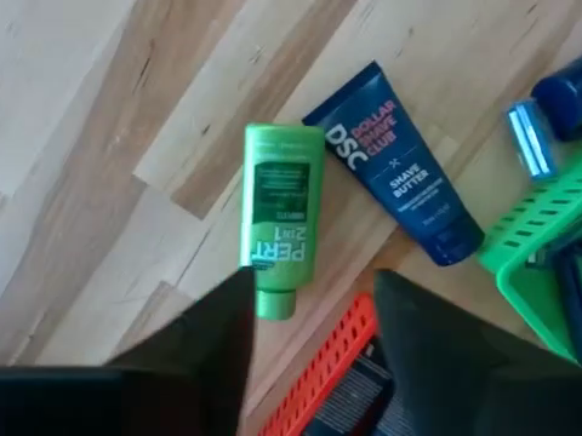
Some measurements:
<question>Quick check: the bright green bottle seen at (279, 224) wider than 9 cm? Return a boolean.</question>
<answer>False</answer>
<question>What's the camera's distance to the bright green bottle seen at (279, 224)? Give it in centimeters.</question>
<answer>Depth: 18 cm.</answer>
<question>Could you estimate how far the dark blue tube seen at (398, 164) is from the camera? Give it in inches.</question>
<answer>It's roughly 7 in from the lens.</answer>
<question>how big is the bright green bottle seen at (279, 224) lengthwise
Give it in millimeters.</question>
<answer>It measures roughly 95 mm.</answer>
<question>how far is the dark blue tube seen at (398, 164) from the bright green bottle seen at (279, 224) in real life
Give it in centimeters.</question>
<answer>Best guess: 6 cm.</answer>
